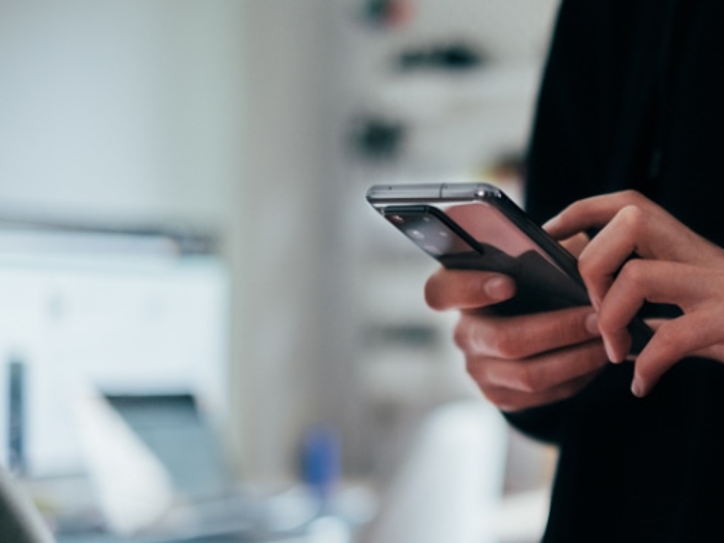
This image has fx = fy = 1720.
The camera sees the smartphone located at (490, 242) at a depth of 29.5 inches.
